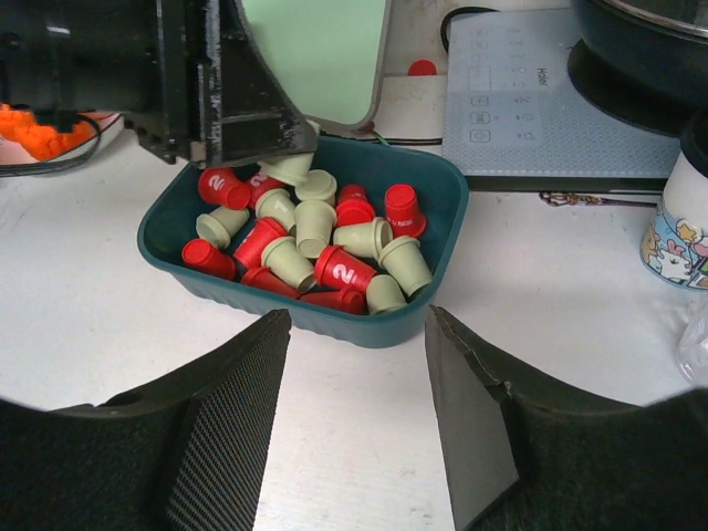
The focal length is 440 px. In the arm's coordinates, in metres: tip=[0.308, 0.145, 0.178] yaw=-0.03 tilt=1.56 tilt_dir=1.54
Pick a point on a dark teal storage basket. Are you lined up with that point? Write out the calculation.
Dark teal storage basket: at (374, 166)
Spot straight below the gripper: (390, 458)
Offset right in the picture ≈ 0.002 m
Offset up in the picture ≈ 0.223 m
Picture right, in the arm's axes = (cos(yaw), sin(yaw)) = (cos(-0.03), sin(-0.03)) = (1.000, -0.030)
Picture up, in the arm's axes = (-sin(yaw), cos(yaw)) = (0.030, 1.000)
Move = offset right · picture right + offset up · picture up = 0.002 · (1.000, -0.030) + 0.223 · (0.030, 1.000) = (0.009, 0.223) m
Goal = tip + move = (0.308, 0.145) + (0.009, 0.223) = (0.317, 0.368) m
Distance to move = √(0.009² + 0.223²) = 0.223 m
Lined up (within 0.02 m)? 0.223 ≥ 0.02, so no
